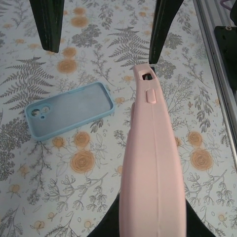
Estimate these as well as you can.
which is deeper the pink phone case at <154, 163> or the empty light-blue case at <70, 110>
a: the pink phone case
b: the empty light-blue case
b
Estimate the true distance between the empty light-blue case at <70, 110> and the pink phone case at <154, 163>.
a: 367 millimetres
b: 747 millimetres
a
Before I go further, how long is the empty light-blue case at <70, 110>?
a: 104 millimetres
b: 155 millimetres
b
